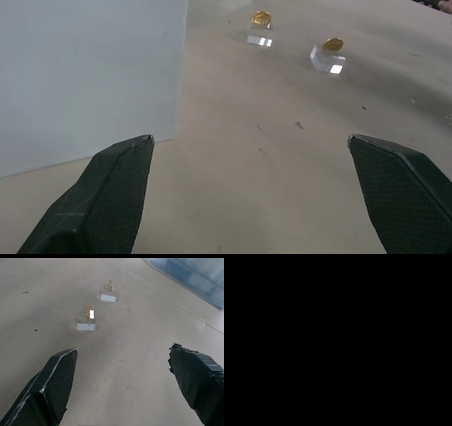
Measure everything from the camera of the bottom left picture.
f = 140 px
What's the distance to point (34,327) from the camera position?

20.7cm

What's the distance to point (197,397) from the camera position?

6.9cm

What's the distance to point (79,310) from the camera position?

24.7cm

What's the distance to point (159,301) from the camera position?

32.4cm

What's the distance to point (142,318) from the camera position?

27.4cm

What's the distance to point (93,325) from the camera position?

22.1cm

